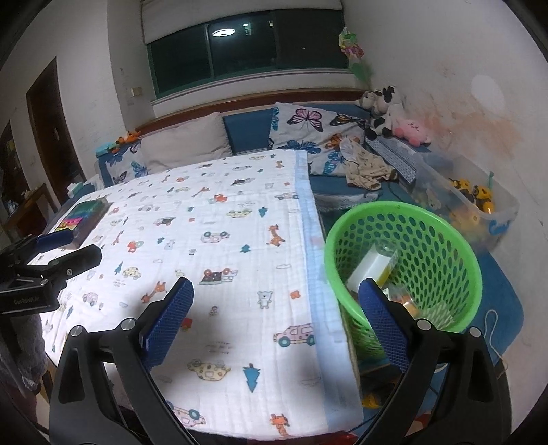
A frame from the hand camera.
* **point 198,179 camera depth (centimeters):** 56.4
* **nearer of the green perforated basket at 442,236 and point 130,151:** green perforated basket at 442,236
* **less depth (point 287,352 vs point 354,139):** point 287,352
* **lens-to-point 327,64 distance (centimeters):** 164.2
